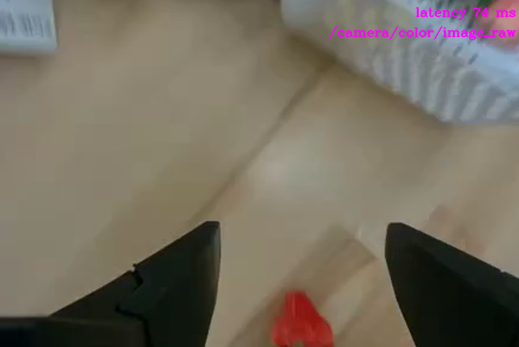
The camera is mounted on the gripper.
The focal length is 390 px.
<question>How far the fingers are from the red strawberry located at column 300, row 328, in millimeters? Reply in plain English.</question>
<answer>The straight-line distance between the gripper tips and the red strawberry located at column 300, row 328 is 122 mm.</answer>
